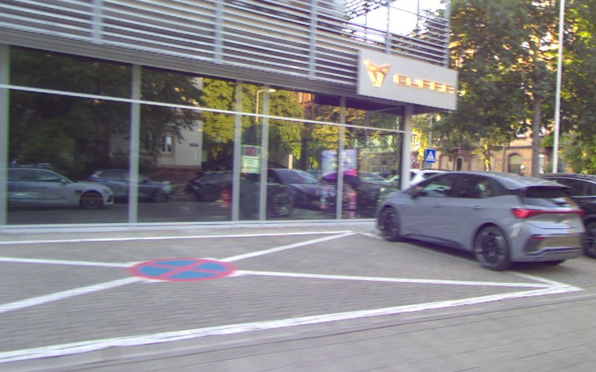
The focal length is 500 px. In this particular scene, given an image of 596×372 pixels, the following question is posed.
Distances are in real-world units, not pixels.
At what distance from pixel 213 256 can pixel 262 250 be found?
96 cm

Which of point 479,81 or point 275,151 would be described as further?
point 275,151

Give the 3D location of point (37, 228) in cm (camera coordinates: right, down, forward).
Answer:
(-455, 73, 939)

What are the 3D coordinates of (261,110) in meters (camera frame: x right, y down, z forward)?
(-0.78, -1.64, 11.36)

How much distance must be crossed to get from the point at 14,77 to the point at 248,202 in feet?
15.9

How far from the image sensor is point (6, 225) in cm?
924

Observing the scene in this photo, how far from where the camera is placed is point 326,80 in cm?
1215

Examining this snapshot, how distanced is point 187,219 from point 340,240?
3305 mm

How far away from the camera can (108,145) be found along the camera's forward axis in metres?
32.9

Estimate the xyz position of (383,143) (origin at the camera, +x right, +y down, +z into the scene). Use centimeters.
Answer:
(734, -348, 4208)

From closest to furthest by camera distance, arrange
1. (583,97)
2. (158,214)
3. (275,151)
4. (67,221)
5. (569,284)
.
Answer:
(569,284), (67,221), (158,214), (583,97), (275,151)

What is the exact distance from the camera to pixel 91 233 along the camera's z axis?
9124mm

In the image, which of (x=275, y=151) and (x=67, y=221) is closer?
(x=67, y=221)

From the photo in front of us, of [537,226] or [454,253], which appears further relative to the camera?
[454,253]

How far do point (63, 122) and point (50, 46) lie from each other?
1571cm

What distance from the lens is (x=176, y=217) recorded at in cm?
1060

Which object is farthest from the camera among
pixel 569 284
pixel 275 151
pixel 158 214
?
pixel 275 151

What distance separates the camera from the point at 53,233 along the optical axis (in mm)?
9016

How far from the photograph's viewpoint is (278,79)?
11555 mm

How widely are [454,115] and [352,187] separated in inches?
168

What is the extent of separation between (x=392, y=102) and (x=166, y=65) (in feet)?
21.5

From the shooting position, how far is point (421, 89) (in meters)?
12.3

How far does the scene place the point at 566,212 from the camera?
771cm
